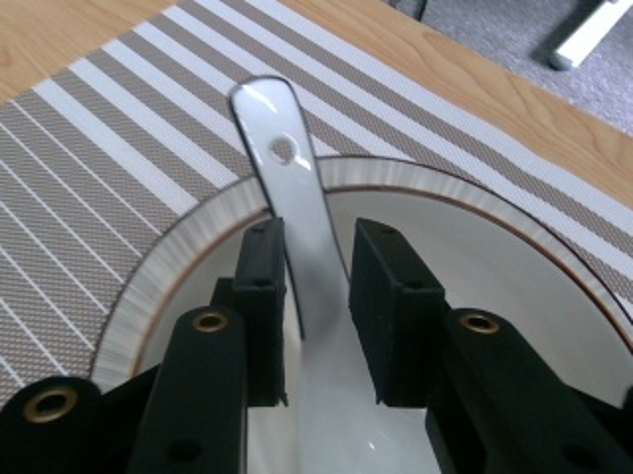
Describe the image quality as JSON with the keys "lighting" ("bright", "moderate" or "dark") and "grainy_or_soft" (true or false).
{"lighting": "moderate", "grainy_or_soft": true}
Please tell me the depth of the bowl seen at (x=184, y=259) as seen from the camera. Answer in cm. Format: JSON
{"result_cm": 13.3}
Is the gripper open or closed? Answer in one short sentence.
The gripper is partly open, with a gap between its two black fingers.
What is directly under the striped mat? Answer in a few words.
A light wooden tabletop
